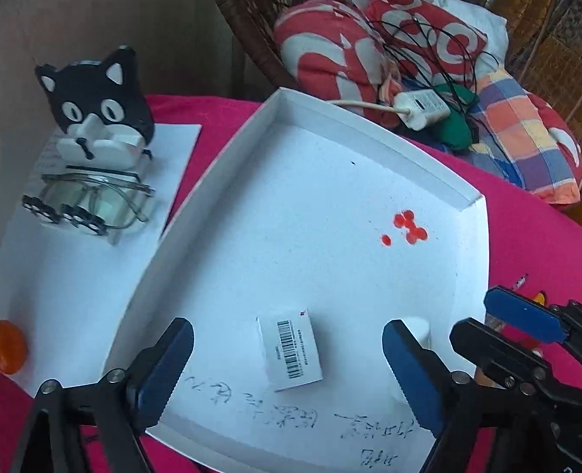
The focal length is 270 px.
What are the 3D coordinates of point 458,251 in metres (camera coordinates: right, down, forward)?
(0.181, 0.013, 0.245)

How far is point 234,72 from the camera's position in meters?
0.784

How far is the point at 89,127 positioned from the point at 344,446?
33.2 centimetres

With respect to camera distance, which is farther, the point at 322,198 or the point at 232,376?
the point at 322,198

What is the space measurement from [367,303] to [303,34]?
0.316 meters

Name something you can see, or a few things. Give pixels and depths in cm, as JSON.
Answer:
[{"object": "barcoded white box", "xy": [289, 348], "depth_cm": 14.9}]

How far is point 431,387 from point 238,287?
0.500 feet

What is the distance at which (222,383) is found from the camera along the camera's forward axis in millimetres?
160

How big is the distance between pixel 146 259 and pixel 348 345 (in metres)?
0.172

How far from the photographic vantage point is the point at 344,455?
14.9cm

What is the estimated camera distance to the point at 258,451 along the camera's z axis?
0.141 meters

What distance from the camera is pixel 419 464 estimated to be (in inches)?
5.39

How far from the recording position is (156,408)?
0.066 m

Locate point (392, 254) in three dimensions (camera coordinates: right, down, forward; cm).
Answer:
(9.2, 1.6, 22.7)

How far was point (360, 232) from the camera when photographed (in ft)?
0.755

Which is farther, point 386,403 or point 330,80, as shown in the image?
point 330,80

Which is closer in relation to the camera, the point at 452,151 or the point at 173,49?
the point at 452,151

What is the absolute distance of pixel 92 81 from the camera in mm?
133
